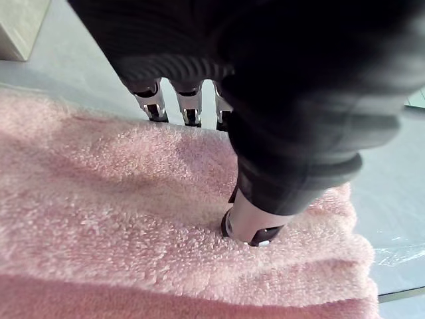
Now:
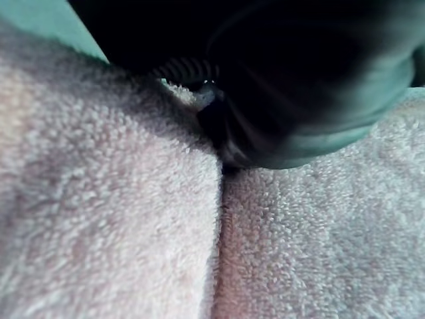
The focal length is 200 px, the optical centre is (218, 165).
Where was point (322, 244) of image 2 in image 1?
out of view
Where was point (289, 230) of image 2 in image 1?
out of view
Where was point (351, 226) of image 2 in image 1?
out of view
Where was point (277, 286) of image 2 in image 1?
out of view
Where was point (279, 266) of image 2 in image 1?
out of view
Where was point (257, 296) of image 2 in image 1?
out of view
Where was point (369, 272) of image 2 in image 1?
out of view
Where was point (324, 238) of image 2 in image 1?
out of view
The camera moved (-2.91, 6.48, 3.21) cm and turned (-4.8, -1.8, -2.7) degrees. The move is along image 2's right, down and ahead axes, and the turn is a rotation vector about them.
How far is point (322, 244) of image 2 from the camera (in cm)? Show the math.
Same point in image 1: out of view, so can't triangulate
Estimated depth ~ 7.7 cm
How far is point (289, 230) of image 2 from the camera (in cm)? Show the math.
Same point in image 1: out of view, so can't triangulate
Estimated depth ~ 7.8 cm
